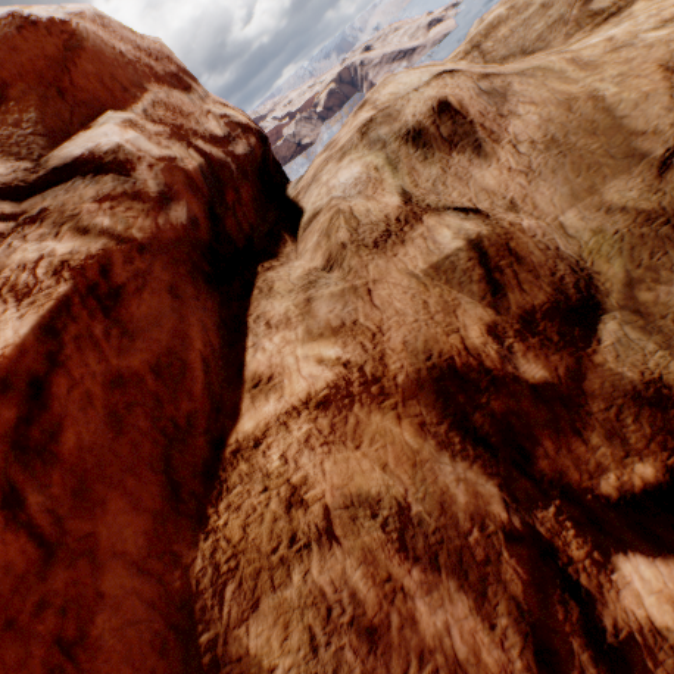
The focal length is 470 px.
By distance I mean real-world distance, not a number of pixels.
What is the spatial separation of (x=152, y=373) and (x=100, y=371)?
31 centimetres

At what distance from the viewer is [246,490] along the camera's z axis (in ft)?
8.89

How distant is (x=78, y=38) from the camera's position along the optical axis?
431cm

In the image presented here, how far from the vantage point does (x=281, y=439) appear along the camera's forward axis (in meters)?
2.90

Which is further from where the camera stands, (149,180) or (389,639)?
(149,180)

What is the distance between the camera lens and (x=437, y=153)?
5.12m

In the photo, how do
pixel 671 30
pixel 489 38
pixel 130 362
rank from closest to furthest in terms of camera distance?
pixel 130 362 → pixel 671 30 → pixel 489 38

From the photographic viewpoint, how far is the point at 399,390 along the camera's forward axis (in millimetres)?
3272

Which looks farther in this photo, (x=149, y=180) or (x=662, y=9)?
(x=662, y=9)

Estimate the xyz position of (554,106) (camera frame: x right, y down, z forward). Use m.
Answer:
(2.19, -2.36, 4.87)

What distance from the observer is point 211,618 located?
2.38m

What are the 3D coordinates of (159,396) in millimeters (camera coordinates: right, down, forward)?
(-1104, 363, 2857)

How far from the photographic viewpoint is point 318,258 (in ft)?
14.2

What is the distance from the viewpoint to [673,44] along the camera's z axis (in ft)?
14.4

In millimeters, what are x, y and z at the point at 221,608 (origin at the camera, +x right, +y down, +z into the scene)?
(-576, 1319, 2369)

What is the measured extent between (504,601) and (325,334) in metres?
1.89

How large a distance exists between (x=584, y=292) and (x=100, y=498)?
3.69 meters

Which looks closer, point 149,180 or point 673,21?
point 149,180

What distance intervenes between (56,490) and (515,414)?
9.28 ft

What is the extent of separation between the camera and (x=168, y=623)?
2367 millimetres

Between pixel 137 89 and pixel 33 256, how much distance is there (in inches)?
109

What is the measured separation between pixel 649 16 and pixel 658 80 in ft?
5.53

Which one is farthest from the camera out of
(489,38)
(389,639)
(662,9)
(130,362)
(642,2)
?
(489,38)
